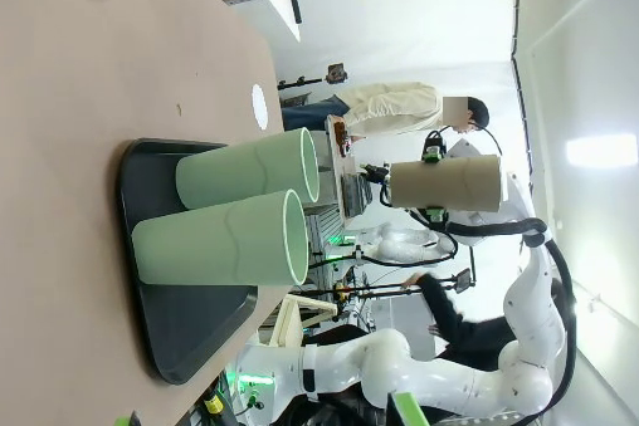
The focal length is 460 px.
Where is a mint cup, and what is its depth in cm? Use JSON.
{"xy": [245, 243], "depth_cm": 36.8}
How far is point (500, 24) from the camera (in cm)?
321.0
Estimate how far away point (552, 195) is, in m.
3.646
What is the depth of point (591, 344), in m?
2.966
